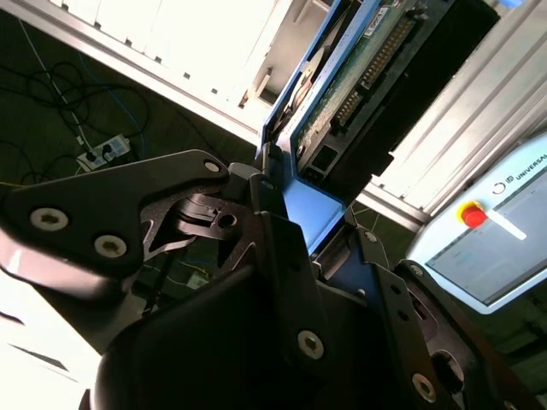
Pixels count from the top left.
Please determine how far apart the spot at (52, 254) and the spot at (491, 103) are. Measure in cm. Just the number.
52.6
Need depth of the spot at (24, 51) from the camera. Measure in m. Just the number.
1.204
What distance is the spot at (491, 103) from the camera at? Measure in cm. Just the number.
44.5
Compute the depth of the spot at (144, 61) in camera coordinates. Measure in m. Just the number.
0.428
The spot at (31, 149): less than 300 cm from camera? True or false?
True
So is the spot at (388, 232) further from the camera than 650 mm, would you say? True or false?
True
